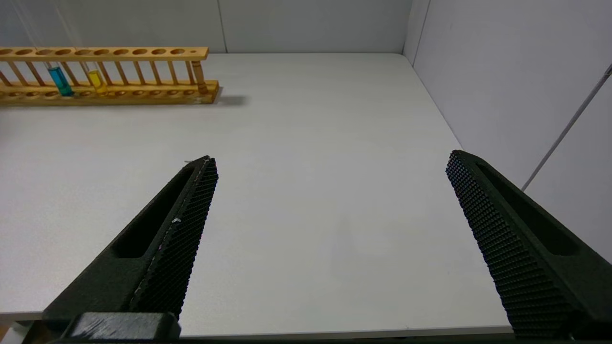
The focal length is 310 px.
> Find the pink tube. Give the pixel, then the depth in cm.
not found
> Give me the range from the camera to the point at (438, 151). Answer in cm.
48.8 cm
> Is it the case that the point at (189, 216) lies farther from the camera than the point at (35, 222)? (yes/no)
no
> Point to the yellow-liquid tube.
(96, 81)
